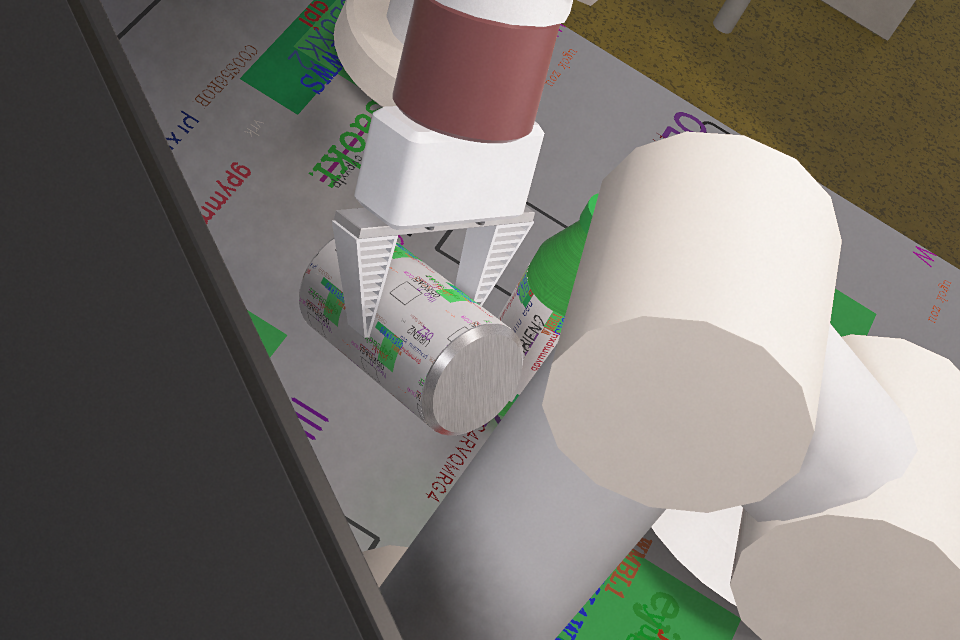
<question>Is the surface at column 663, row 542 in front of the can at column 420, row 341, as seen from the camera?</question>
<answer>Nope</answer>
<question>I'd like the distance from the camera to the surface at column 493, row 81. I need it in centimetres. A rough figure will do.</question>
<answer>108 cm</answer>
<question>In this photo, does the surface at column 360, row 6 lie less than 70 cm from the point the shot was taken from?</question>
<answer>Nope</answer>
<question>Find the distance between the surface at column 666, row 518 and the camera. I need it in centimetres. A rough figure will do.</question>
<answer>137 cm</answer>
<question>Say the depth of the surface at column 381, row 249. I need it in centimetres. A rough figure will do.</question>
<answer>113 cm</answer>
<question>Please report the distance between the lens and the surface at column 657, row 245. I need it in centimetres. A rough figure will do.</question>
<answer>81 cm</answer>
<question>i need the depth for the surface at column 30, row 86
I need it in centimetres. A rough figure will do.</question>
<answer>85 cm</answer>
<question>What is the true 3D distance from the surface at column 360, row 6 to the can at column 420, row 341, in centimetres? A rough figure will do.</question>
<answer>48 cm</answer>
